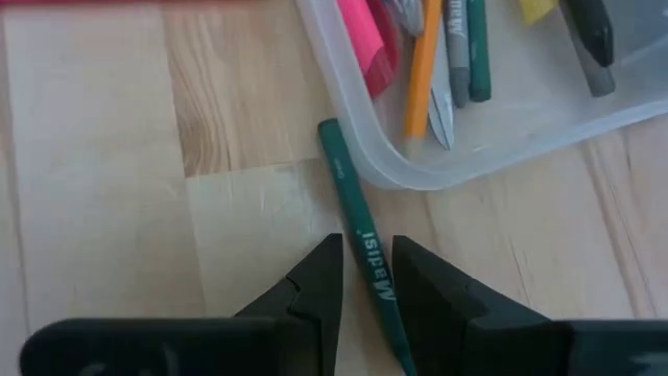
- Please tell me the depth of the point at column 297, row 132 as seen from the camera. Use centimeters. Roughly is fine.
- 12 cm.
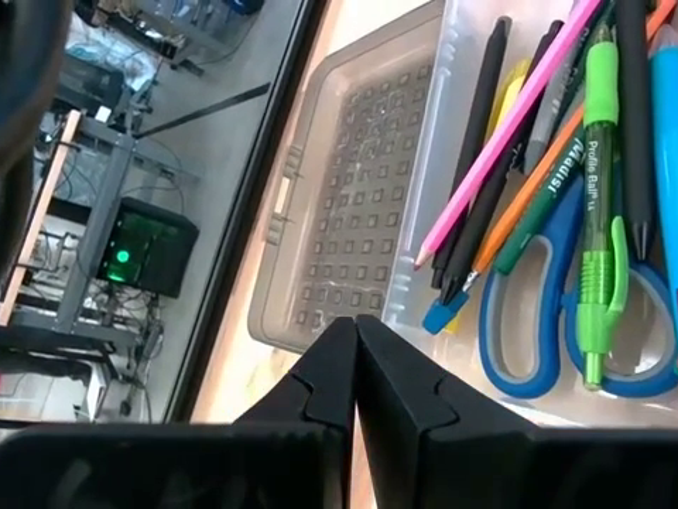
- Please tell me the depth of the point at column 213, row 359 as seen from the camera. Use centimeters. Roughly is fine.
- 41 cm.
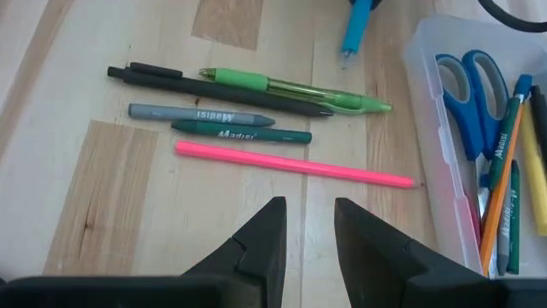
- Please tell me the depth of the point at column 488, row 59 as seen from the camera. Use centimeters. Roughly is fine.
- 27 cm.
